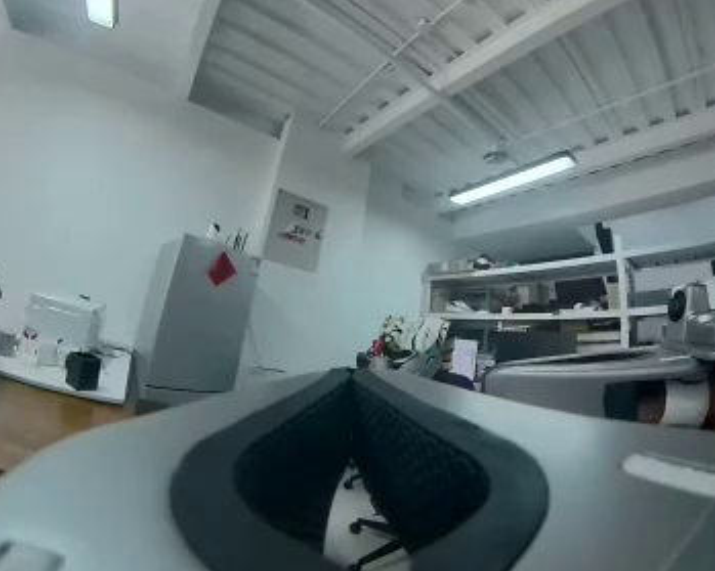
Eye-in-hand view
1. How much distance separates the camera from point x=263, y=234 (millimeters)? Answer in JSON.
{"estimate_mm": 2286}
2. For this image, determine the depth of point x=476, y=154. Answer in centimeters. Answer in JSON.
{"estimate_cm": 278}
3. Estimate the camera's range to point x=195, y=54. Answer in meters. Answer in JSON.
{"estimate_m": 1.55}
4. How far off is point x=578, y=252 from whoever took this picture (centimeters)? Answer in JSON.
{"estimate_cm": 391}
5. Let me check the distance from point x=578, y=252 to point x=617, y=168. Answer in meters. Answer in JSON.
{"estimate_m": 1.70}
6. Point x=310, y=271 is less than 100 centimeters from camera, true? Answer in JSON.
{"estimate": false}
